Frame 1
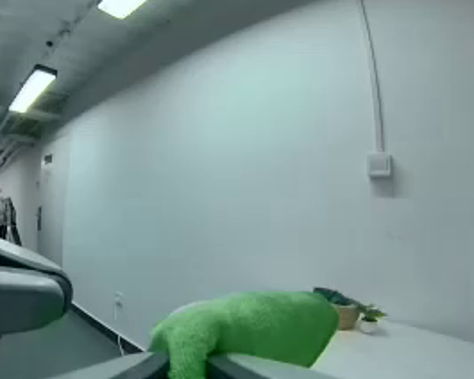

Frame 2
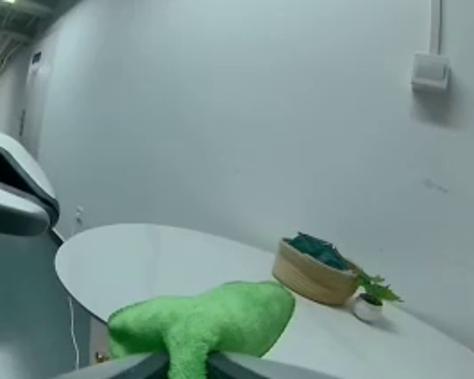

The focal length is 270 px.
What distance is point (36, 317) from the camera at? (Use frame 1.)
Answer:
About 0.09 meters.
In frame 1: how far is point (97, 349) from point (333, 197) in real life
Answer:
About 2.03 meters.
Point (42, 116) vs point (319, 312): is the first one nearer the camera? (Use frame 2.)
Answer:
Nope.
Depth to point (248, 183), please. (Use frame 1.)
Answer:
About 1.38 meters.
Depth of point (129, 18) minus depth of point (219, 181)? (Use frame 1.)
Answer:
About 0.38 meters.
